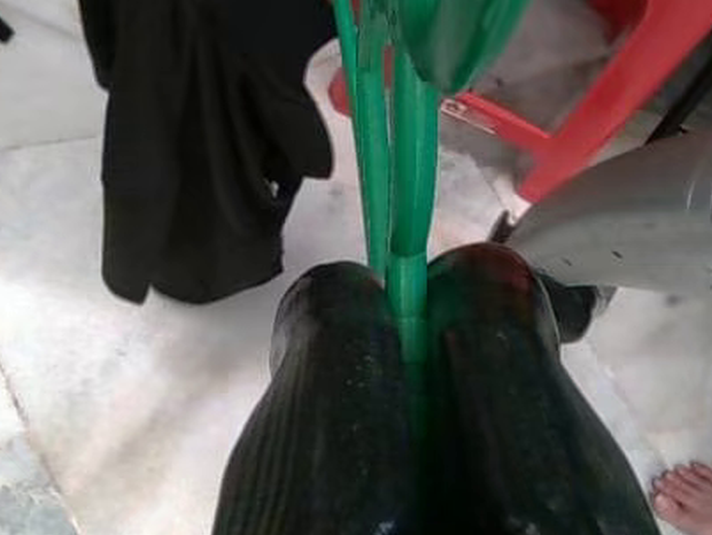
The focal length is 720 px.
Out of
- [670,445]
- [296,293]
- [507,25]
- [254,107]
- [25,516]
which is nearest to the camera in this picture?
[507,25]

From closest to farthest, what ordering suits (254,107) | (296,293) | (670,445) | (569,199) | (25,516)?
(296,293)
(254,107)
(569,199)
(25,516)
(670,445)

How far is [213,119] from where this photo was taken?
0.38 metres

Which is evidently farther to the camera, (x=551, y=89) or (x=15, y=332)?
(x=551, y=89)

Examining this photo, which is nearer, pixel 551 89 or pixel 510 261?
pixel 510 261

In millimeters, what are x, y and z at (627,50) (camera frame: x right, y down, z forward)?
(267, -213, 701)

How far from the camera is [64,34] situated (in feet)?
2.94

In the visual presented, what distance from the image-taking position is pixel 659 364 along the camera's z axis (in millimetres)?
934

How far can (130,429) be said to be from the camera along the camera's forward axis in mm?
788

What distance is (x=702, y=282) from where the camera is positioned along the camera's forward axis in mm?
420

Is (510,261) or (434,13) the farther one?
(510,261)

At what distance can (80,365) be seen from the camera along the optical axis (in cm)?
79.5

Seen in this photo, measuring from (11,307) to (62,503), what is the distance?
22.1 centimetres

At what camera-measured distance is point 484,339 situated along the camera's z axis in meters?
0.07

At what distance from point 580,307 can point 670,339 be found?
47.4cm

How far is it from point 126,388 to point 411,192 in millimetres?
769

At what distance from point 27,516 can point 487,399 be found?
2.635 feet

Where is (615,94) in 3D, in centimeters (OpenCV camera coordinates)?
(27.4, -18.2, 75.3)

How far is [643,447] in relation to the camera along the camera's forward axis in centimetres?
90.2

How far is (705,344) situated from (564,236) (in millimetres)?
578

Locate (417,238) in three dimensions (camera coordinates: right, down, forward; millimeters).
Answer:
(8, -4, 90)

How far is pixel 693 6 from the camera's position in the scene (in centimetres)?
63.5
